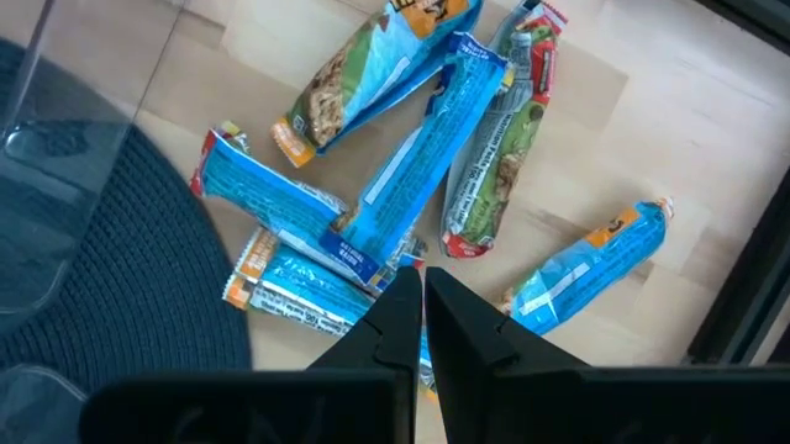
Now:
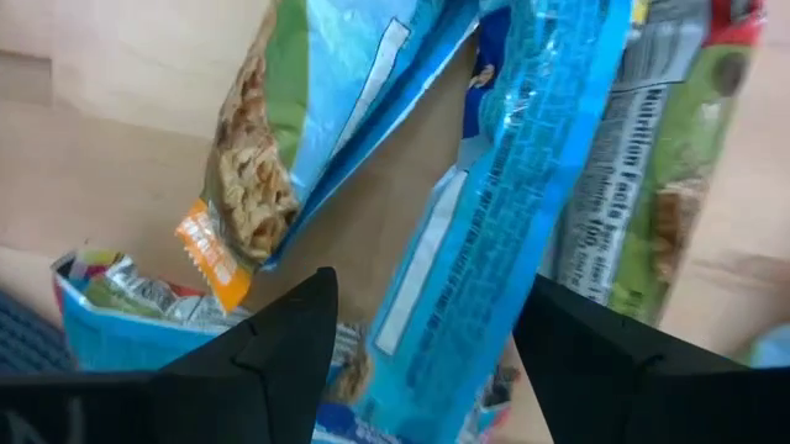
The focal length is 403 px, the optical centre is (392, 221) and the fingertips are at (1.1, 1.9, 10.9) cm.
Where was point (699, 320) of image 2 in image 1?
[522, 242]
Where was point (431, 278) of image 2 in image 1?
[398, 169]
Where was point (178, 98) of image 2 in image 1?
[285, 62]
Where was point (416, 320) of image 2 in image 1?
[387, 187]
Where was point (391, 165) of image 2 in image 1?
[385, 124]
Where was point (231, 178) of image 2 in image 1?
[316, 105]
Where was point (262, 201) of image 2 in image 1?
[328, 118]
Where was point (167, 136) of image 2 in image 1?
[273, 80]
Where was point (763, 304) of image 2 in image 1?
[553, 240]
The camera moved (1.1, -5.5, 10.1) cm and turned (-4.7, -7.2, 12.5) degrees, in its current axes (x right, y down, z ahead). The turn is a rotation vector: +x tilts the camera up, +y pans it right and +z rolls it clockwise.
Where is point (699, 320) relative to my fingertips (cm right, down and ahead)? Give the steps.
Same point in image 1: (522, 242)
Lens distortion: small
Corrected for the turn = (522, 242) rotated by (4.7, 7.2, -12.5) degrees = (578, 173)
Parallax in y = 173 − 320 = -147 px
Pixels from centre = 173 − 221 = -48 px
Depth = (focal length × move down − pixels from centre × move ahead) ÷ parallax = (403 × (-5.5) − (-48) × 10.1) ÷ (-147) = (-2216.5 − (-484.8)) ÷ (-147) = -1731.7 ÷ (-147) = 11.8 cm
Right of the camera = (x − centre x) × depth ÷ focal length = (699 − 392) × 11.8 ÷ 403 = 9.0 cm
Down from the camera = (y − centre y) × depth ÷ focal length = (320 − 221) × 11.8 ÷ 403 = 2.9 cm
From the fingertips = (right, down, depth) − fingertips = (9.0, 2.9, 11.8) − (1.1, 1.9, 10.9) = (7.9, 1.0, 0.9) cm
Would the fingertips close on that exact spot? no
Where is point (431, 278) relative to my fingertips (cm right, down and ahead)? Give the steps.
Same point in image 1: (398, 169)
Lens distortion: small
Corrected for the turn = (398, 169) rotated by (4.7, 7.2, -12.5) degrees = (434, 129)
Parallax in y = 129 − 278 = -149 px
Pixels from centre = 129 − 221 = -92 px
Depth = (focal length × move down − pixels from centre × move ahead) ÷ parallax = (403 × (-5.5) − (-92) × 10.1) ÷ (-149) = (-2216.5 − (-929.2)) ÷ (-149) = -1287.3 ÷ (-149) = 8.6 cm
Right of the camera = (x − centre x) × depth ÷ focal length = (431 − 392) × 8.6 ÷ 403 = 0.8 cm
Down from the camera = (y − centre y) × depth ÷ focal length = (278 − 221) × 8.6 ÷ 403 = 1.2 cm
From the fingertips = (right, down, depth) − fingertips = (0.8, 1.2, 8.6) − (1.1, 1.9, 10.9) = (-0.3, -0.7, -2.3) cm
Would the fingertips close on that exact spot? maybe
